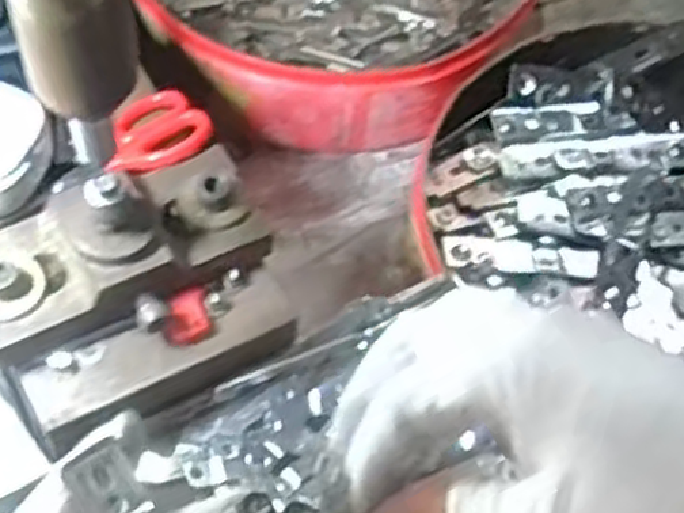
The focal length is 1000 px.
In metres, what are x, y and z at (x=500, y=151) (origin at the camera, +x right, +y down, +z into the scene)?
(0.084, -0.055, 0.550)

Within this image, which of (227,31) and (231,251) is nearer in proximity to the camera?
(231,251)

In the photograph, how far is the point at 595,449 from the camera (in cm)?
24.0

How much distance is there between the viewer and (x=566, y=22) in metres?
0.651

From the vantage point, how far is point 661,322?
526mm

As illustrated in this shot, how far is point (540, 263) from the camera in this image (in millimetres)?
528

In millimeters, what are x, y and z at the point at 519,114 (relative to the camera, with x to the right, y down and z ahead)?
(95, -76, 557)

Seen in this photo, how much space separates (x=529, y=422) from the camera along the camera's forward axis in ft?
0.826

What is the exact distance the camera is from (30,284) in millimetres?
377

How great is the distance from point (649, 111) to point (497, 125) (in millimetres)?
92

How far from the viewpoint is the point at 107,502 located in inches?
11.03

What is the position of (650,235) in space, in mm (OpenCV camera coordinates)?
(162, -10, 543)

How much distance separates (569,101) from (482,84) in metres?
0.053

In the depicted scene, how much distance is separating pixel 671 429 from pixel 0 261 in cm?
24.9

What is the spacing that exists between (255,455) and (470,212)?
199 millimetres

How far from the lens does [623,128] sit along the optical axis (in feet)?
1.880

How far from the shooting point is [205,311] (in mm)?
396

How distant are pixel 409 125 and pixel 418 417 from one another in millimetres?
331

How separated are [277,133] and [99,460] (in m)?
0.324

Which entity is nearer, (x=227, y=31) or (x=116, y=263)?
(x=116, y=263)
